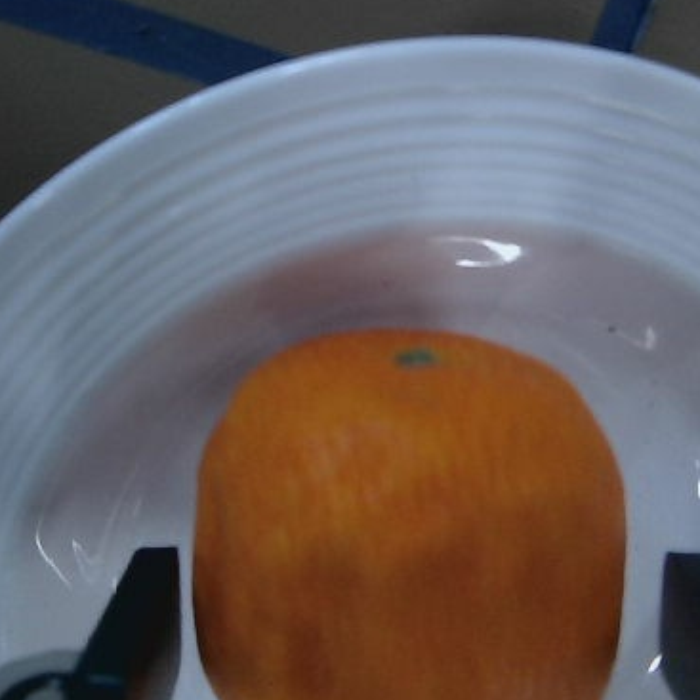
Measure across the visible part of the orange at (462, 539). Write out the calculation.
Real size ~ 6.9 cm
Opposite edges: (195, 539), (624, 539)
Size in the image = 624 - 195 = 429 px
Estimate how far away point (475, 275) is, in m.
0.164
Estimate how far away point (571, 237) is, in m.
0.157
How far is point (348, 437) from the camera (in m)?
0.133
